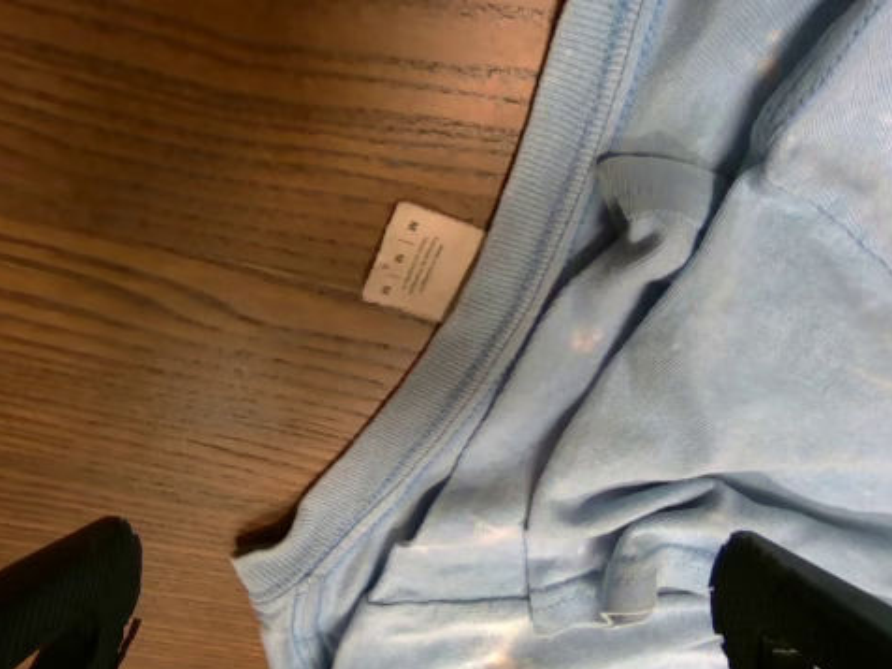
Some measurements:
width of the white label at (431, 241) in scene	2.2 cm
the cloth at (724, 357) depth value	16.5 cm
distance camera to the white label at (431, 241)	14.9 cm
